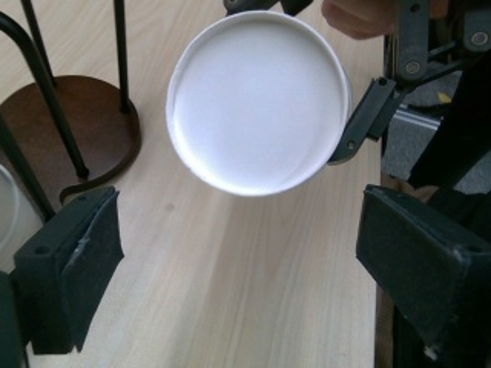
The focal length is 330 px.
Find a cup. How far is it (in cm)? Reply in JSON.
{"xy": [260, 95], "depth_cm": 9.7}
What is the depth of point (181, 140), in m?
0.105
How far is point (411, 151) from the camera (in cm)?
117.4
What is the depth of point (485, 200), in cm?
30.8
